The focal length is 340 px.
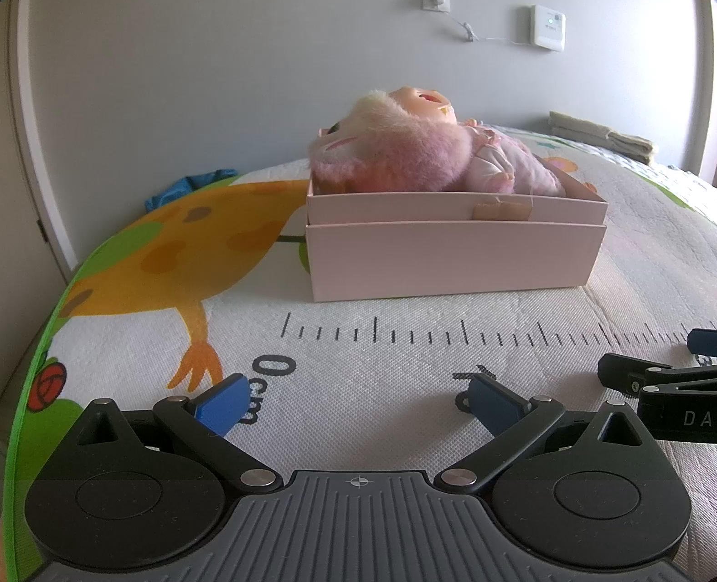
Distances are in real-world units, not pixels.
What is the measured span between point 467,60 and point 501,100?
0.579ft

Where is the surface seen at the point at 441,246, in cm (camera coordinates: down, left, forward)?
(-2.4, -4.4, 17.7)

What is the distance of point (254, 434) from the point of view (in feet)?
0.422

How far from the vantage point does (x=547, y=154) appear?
1.391 ft

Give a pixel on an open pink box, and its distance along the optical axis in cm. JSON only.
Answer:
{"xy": [448, 259], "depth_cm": 18.2}

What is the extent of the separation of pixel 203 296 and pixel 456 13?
110.4cm

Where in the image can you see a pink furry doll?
(430, 155)

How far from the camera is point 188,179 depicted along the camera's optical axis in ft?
3.270

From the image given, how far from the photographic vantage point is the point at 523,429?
0.076 m

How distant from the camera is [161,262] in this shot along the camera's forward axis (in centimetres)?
23.6

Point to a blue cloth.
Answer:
(188, 189)

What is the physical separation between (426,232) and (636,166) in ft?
3.190

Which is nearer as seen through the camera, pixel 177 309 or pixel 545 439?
pixel 545 439

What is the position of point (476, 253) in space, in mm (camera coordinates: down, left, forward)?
(-21, -65, 181)

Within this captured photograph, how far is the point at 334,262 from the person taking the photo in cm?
18.0

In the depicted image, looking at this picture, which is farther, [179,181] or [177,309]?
[179,181]

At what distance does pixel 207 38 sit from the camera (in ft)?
2.459

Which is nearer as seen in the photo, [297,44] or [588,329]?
[588,329]

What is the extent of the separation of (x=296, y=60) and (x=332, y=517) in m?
1.082

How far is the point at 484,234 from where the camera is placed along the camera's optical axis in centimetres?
17.3
